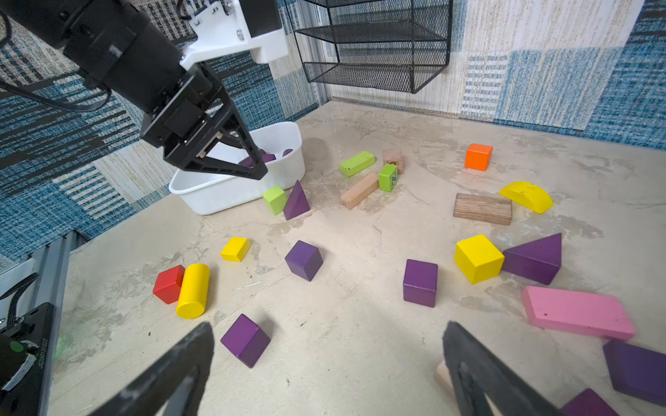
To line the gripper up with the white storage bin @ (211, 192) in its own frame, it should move 20.2 centimetres to the left and 7.0 centimetres down.
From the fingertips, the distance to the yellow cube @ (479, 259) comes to 19.5 centimetres.
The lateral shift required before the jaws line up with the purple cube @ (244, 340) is 8.2 centimetres to the left.
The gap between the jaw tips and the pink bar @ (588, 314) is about 23.0 centimetres.
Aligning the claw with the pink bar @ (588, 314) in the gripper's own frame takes 20.7 centimetres to the right and 6.8 centimetres down.
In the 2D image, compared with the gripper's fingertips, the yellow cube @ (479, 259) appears higher.
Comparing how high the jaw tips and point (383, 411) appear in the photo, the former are higher.
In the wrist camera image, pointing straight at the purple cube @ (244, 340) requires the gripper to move down.
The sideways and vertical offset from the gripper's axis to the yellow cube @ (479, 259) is 14.4 centimetres to the right and 5.5 centimetres down.
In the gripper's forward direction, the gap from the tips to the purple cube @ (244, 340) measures 8.2 centimetres.
